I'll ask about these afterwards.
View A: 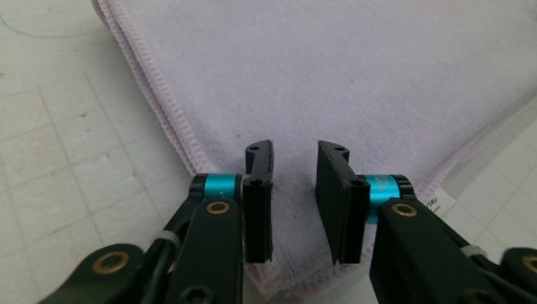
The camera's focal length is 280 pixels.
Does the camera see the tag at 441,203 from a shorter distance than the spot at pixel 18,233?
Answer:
No.
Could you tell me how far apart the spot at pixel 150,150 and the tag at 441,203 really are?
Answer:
13.4 centimeters.
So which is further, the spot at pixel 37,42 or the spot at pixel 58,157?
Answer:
The spot at pixel 37,42.
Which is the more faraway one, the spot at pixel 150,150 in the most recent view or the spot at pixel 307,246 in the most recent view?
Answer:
The spot at pixel 150,150 in the most recent view.
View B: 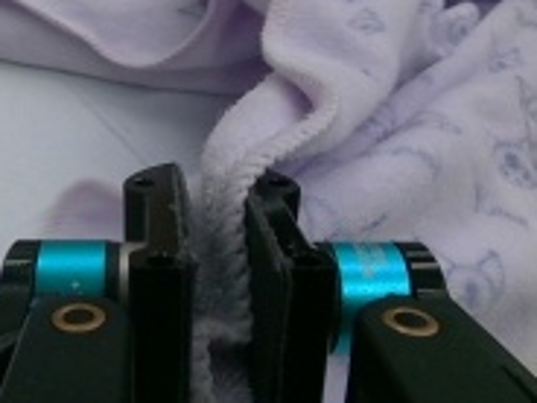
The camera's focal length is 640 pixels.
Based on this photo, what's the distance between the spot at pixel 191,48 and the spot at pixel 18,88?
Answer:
6.8 centimeters.
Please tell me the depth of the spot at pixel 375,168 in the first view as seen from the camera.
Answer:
12.1 centimeters.
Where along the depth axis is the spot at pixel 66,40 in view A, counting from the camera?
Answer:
14.6 centimeters.
